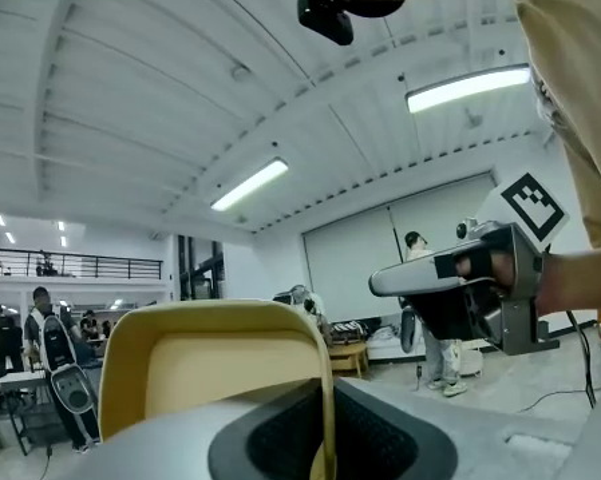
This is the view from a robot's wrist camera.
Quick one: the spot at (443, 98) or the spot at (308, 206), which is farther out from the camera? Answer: The spot at (308, 206)
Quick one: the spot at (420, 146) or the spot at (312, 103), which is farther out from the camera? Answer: The spot at (420, 146)
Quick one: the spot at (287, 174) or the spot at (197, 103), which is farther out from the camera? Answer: The spot at (287, 174)
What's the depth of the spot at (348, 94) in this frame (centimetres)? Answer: Around 153 centimetres
